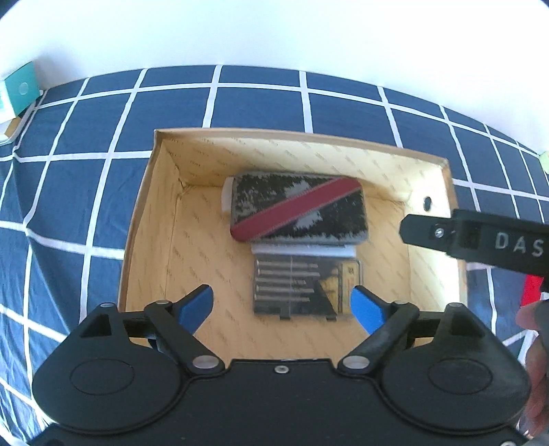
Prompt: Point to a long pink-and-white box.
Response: No long pink-and-white box in view, so I can't say.

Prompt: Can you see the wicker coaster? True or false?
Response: false

